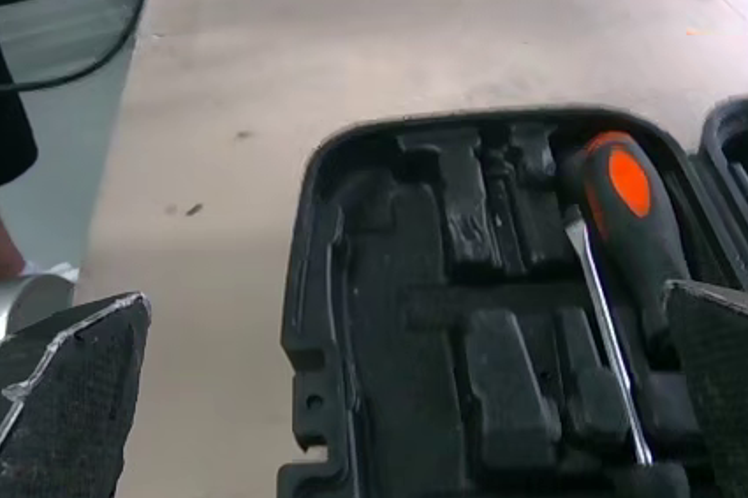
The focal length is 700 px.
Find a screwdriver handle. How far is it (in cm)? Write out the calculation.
Pixel: (623, 189)
Opposite edges: (607, 252), (677, 219)
Apparent size = sqrt((677 - 607)**2 + (252 - 219)**2) = 77 px
Actual size ~ 2.5 cm
Distance from the camera = focal length * actual size / apparent size = 700 * 2.5 / 77 = 22.7 cm
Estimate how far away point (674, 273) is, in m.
0.213
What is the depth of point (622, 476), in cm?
18.2
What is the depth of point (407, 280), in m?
0.235
